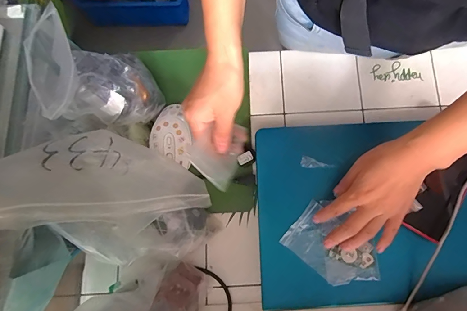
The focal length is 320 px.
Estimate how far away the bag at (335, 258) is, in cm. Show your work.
Edge pixels: (300, 215), (378, 280)
Real size ≈ 13.1 cm
Size in pixels = √((378 - 300)² + (280 - 215)²) = 102 px
Distance from the camera = focal length · real size / size in pixels = 320 · 13.1 / 102 = 41.1 cm
